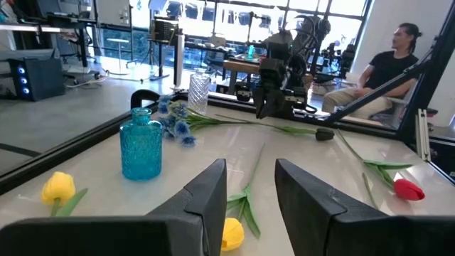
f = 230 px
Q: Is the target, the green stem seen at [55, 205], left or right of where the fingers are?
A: left
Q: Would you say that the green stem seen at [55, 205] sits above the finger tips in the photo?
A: no
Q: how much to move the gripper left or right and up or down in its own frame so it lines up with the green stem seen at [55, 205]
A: 220 mm to the left, 123 mm down
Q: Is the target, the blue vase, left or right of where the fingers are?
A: left
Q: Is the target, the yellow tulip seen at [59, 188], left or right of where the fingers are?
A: left
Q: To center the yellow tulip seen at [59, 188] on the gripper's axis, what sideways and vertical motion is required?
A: 222 mm to the left, 109 mm down
